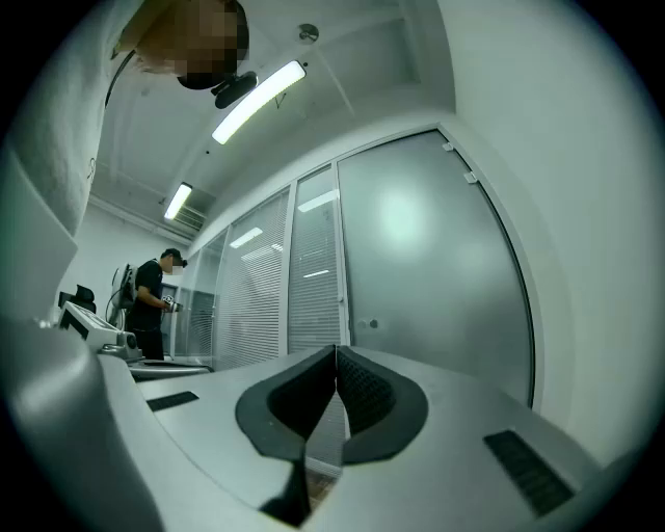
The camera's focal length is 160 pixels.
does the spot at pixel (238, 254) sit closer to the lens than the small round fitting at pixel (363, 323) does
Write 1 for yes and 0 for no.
0
